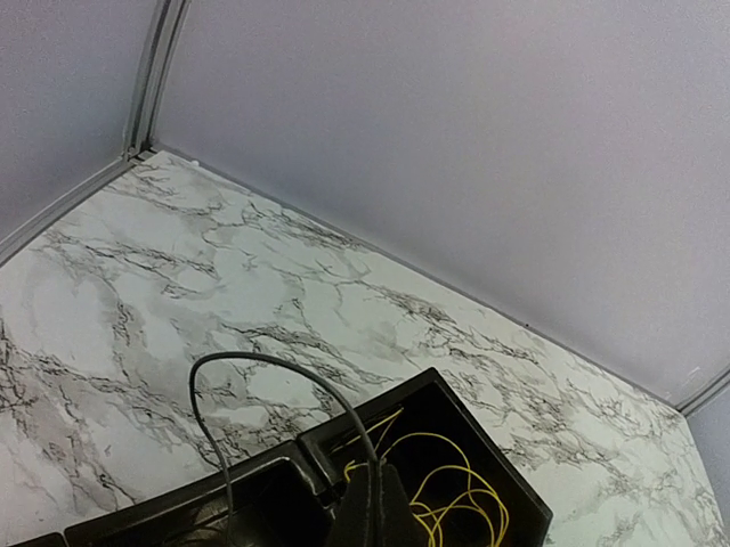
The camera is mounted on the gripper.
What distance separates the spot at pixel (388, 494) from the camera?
That's 7.5 centimeters.
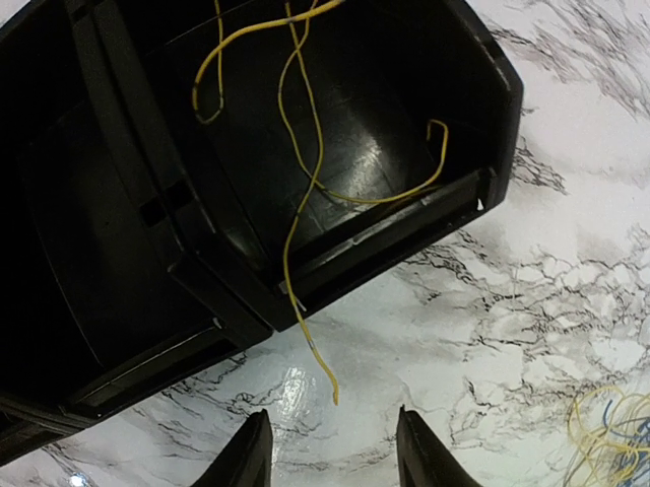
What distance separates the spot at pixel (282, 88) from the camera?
That's 16.3 centimeters.
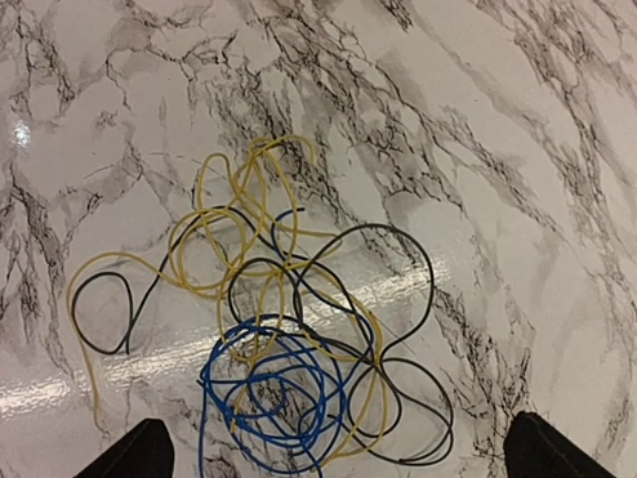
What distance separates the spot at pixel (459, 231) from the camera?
That's 28.3 centimeters.
